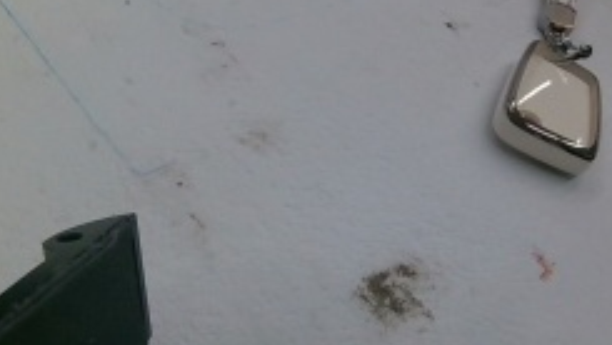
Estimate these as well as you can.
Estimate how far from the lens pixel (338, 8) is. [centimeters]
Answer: The depth is 26.0 cm.
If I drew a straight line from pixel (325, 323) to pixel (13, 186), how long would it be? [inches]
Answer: Roughly 4.0 in.
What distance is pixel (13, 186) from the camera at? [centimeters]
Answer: Approximately 16.9 cm.
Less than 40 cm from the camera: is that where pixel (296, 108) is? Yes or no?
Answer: yes
